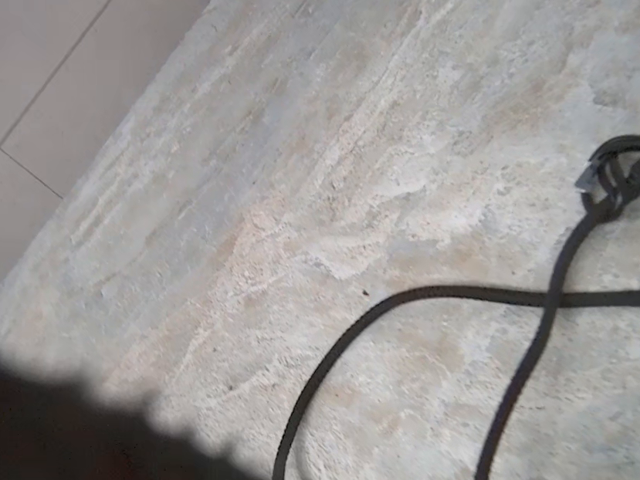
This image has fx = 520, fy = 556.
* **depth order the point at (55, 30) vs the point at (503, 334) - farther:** the point at (55, 30)
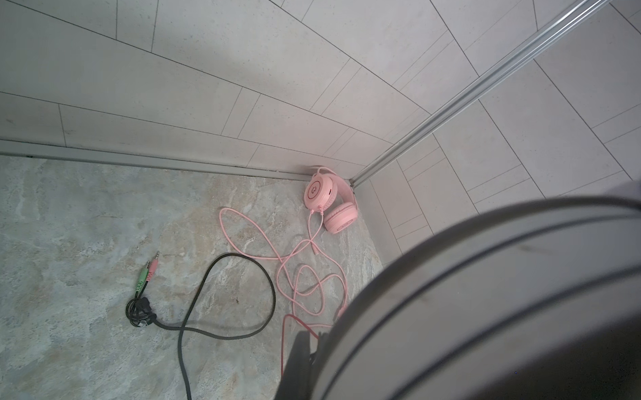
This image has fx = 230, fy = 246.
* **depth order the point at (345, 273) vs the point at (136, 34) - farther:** the point at (345, 273)
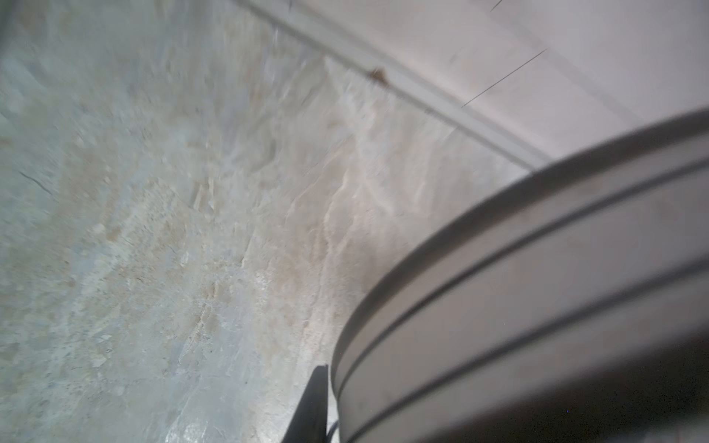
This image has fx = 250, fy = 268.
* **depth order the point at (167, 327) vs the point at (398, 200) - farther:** the point at (398, 200)
